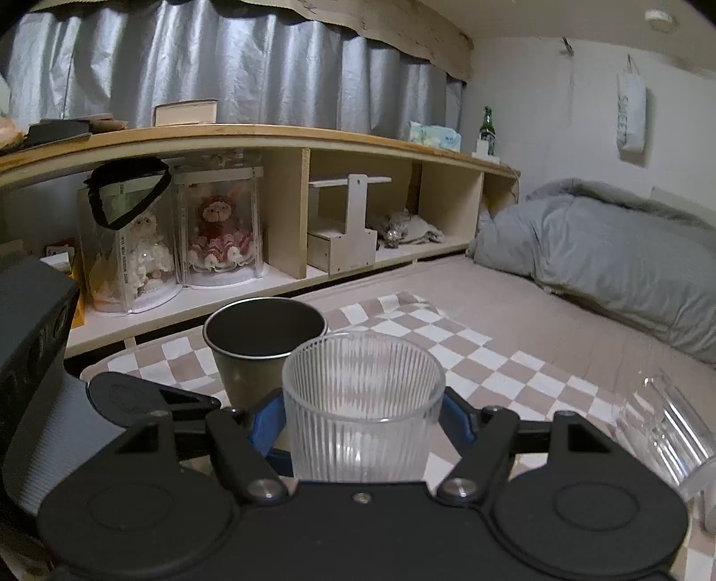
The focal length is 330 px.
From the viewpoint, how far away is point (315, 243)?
667 millimetres

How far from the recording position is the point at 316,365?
0.459 feet

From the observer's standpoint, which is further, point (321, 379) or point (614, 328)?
point (614, 328)

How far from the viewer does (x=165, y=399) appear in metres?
0.162

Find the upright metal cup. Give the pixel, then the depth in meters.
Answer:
[262, 340], 0.250 meters

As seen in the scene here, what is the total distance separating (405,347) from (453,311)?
1.706ft

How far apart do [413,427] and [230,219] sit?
60.8cm

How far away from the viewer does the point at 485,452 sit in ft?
0.224

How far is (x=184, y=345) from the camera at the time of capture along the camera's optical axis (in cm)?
37.5

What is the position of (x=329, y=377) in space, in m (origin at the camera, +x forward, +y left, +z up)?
(0.143, 0.016, -0.030)

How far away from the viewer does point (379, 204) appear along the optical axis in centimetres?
103.7

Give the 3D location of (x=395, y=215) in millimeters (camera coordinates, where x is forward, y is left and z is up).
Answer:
(934, -89, 272)

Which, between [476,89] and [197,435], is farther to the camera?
[476,89]

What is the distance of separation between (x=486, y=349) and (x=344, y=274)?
38.0 centimetres

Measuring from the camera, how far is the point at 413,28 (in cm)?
88.6

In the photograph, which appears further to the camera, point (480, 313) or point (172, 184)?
point (480, 313)

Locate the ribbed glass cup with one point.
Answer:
(364, 402)

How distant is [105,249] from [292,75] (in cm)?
66.6

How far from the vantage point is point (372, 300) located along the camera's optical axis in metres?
0.562
